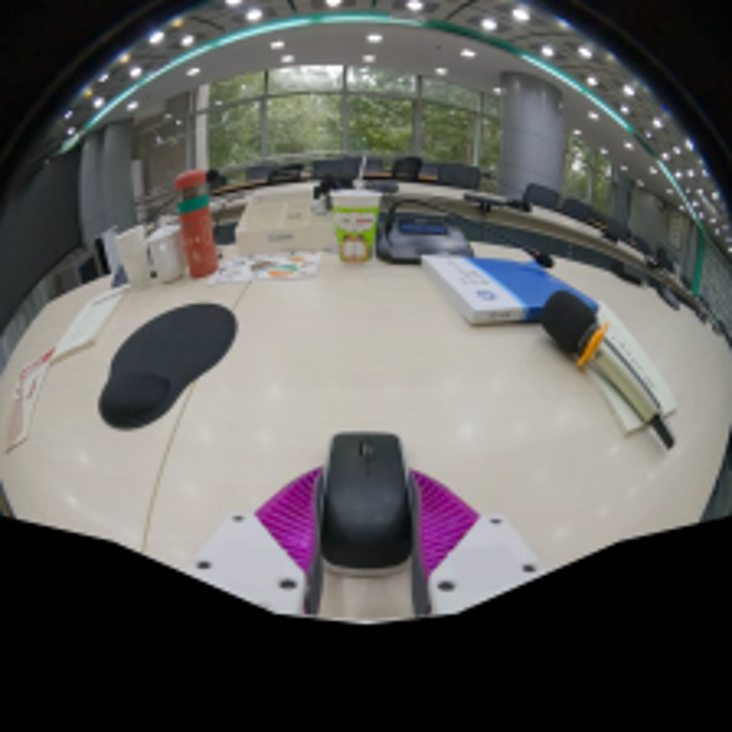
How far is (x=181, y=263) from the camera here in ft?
1.56

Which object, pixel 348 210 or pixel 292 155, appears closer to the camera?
pixel 348 210

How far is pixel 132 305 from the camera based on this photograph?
417mm

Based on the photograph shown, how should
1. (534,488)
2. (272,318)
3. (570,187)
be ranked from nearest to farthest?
(534,488)
(272,318)
(570,187)

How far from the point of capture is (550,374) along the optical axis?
29.1 cm

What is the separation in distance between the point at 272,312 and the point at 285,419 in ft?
0.63

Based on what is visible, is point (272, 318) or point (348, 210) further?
point (348, 210)

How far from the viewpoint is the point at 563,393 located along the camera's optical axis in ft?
0.87

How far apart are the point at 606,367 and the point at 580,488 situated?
16.9 centimetres

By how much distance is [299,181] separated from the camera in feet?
7.49

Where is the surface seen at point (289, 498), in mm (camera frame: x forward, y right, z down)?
(115, -35, 60)

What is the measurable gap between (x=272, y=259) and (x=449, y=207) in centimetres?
135.2

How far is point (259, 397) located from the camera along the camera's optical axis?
0.26 meters

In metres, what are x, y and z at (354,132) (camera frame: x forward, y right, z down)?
(3.651, -0.204, -3.977)

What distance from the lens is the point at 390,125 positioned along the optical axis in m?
3.61

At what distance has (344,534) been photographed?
0.12m

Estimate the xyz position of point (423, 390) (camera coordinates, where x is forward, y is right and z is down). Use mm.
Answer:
(270, 54, 24)

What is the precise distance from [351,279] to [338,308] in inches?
3.97

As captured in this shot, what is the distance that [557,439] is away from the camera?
0.724ft

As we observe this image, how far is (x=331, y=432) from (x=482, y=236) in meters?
2.23

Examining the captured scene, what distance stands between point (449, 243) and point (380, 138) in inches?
193.15

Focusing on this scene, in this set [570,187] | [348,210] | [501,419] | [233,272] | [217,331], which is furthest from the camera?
[570,187]

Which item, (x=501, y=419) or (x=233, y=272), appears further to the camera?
(x=233, y=272)
